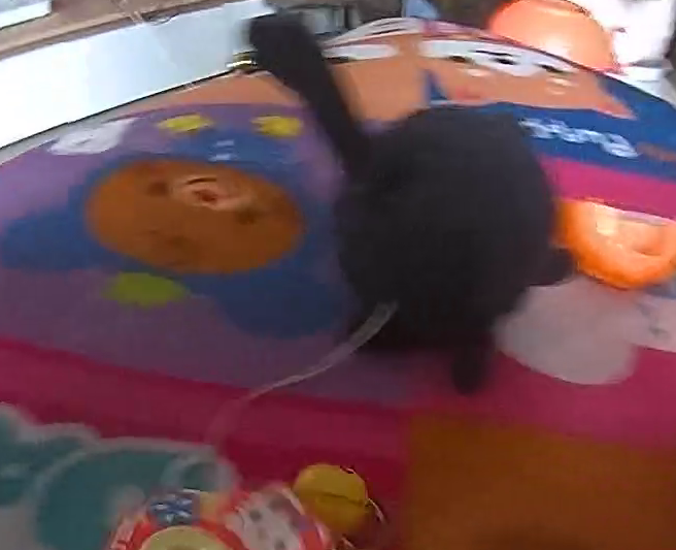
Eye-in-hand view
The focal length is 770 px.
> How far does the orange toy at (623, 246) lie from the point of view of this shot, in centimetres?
About 28.9 cm.
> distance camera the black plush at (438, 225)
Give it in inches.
About 8.6 in.
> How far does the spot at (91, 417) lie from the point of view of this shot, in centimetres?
About 20.7 cm.
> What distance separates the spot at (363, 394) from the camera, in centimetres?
About 23.0 cm.
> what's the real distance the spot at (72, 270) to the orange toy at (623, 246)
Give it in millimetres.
About 207 mm.
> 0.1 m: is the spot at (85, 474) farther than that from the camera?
Yes.
